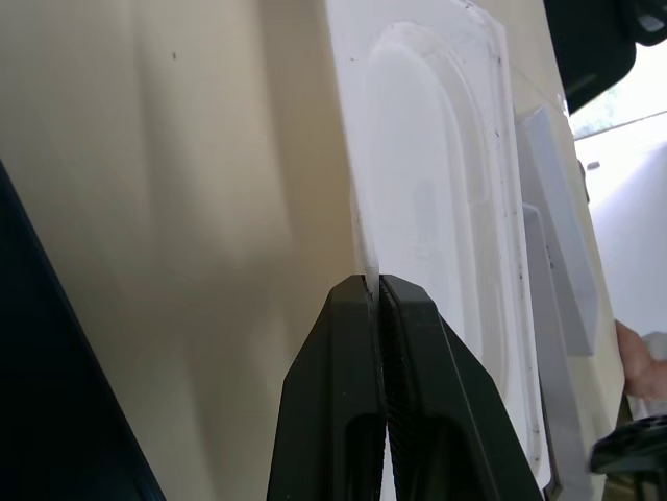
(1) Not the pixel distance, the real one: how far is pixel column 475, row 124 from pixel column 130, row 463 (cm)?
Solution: Around 16.7 cm, point to point.
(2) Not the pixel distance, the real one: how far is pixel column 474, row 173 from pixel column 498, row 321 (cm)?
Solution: Around 6.3 cm, point to point.
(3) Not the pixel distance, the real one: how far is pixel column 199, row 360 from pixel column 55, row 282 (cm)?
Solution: Around 3.6 cm, point to point.
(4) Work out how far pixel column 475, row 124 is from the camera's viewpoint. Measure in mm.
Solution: Depth: 174 mm.
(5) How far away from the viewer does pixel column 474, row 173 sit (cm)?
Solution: The depth is 17.4 cm.
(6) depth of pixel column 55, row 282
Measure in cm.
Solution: It's 7.6 cm away.
